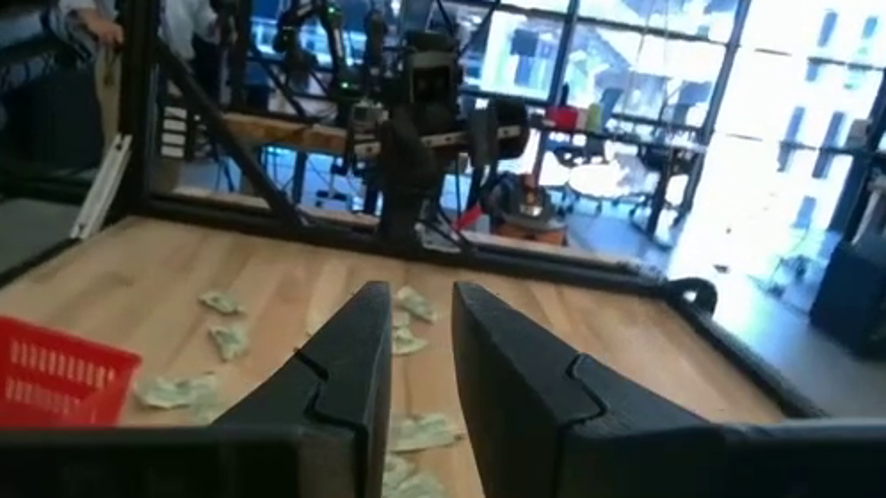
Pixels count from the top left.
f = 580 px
sideways and up-down end effector shift to the red basket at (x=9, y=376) (m) = left 0.247 and down 0.171
end effector to the red basket axial (m) = 0.212
